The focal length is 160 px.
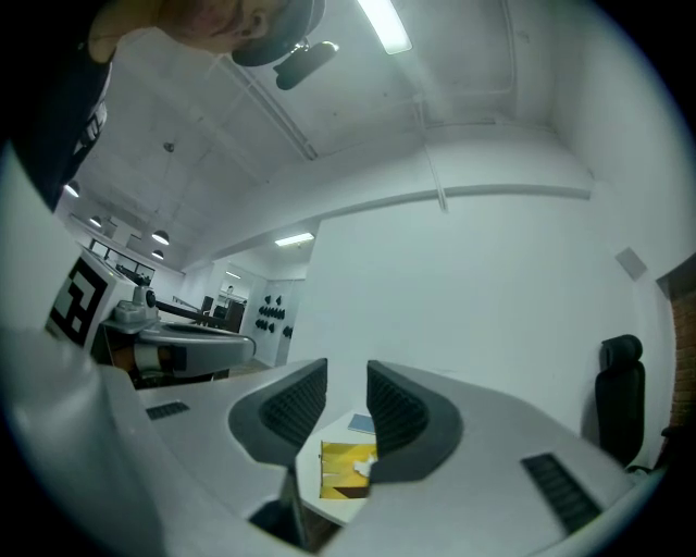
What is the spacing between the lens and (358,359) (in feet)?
2.78

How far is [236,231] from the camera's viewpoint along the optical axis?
242.5cm

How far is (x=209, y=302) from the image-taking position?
2465mm

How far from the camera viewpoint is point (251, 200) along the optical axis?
8.748 ft

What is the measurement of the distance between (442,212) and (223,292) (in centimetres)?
478.8

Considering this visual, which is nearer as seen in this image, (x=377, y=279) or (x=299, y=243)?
(x=377, y=279)

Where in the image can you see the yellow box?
[346, 470]

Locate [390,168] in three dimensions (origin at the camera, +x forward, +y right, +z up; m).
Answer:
(1.267, 0.364, 0.963)

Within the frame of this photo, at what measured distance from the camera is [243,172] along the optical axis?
8.490 feet

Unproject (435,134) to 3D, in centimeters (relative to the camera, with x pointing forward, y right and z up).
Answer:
(120.8, 85.2, 142.0)

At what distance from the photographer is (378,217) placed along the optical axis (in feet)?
3.83

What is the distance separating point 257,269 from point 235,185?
2222 mm

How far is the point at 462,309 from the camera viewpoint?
699mm

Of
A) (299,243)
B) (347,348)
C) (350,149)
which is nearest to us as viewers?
(347,348)

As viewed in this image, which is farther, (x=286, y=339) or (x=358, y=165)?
(x=286, y=339)

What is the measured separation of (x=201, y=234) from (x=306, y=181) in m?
4.90

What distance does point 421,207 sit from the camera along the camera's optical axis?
1.03 meters

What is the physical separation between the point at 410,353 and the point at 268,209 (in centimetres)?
237.6
